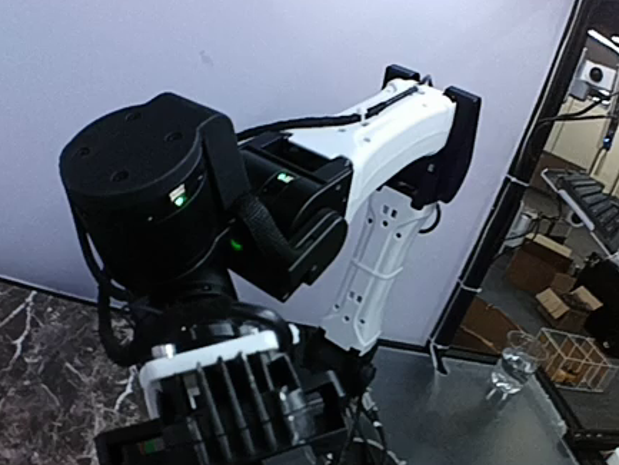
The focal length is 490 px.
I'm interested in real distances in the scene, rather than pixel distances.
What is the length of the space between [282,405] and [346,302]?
440mm

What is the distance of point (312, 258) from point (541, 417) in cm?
75.2

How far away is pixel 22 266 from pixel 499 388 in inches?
34.58

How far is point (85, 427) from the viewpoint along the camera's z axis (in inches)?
19.58

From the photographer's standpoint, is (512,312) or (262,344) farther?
(512,312)

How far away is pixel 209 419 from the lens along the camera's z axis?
102mm

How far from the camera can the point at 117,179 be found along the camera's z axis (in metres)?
0.169

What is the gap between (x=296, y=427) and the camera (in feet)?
0.338

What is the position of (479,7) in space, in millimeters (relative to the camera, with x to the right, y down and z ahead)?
(246, -332, 641)

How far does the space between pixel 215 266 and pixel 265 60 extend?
0.506m

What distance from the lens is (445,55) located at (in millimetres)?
669

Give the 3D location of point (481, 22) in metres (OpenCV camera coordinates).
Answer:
(0.250, -0.312, 0.650)

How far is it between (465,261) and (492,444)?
0.313 m

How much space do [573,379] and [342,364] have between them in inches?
101.45

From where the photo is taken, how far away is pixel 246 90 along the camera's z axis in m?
0.671

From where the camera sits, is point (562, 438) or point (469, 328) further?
point (469, 328)

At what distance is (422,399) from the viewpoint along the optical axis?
74.7 centimetres

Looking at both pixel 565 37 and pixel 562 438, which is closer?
pixel 565 37

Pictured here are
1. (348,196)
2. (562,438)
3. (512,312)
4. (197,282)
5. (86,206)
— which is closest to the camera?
(86,206)

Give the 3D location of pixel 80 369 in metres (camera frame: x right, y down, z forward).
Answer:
(-0.299, 0.175, 0.576)

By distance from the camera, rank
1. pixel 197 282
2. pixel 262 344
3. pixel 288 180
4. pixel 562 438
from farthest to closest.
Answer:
1. pixel 562 438
2. pixel 288 180
3. pixel 197 282
4. pixel 262 344

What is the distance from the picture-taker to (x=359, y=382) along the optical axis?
0.555m

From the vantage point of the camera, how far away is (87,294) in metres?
0.775
